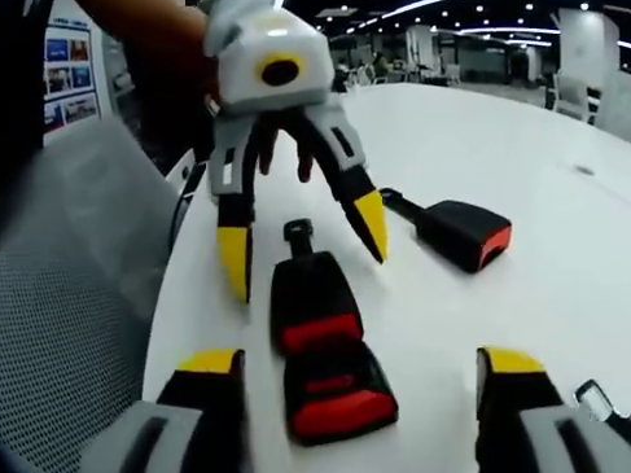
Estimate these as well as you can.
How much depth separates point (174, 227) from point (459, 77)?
371 centimeters
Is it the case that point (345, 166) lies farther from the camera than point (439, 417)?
yep
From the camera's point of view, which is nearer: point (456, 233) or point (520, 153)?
point (456, 233)
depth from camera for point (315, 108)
18 centimeters
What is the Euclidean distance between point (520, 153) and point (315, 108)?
38 centimeters
